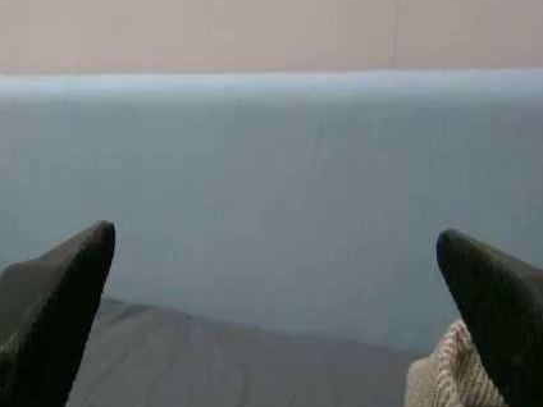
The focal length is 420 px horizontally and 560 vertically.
distance from camera to the surface at (466, 55)?
a: 84.8 cm
b: 52.8 cm
a
The surface at (391, 50) — depth?
a: 20.5 cm
b: 87.3 cm
c: 42.3 cm
d: 9.9 cm
b
How far does the surface at (391, 50) sit from the surface at (273, 173)?
a: 10.3 cm
b: 17.8 cm
c: 53.5 cm
d: 30.9 cm
d
What's the camera's distance to the surface at (360, 307)?
a: 79.2 cm
b: 116.8 cm
c: 53.7 cm
d: 36.4 cm
a
Depth estimate for the surface at (273, 173), please.
a: 123.4 cm
b: 80.3 cm
c: 189.8 cm
b
Determine whether the surface at (407, 200) is positioned at a distance of less than 130 cm from the camera.
a: No
b: Yes
b
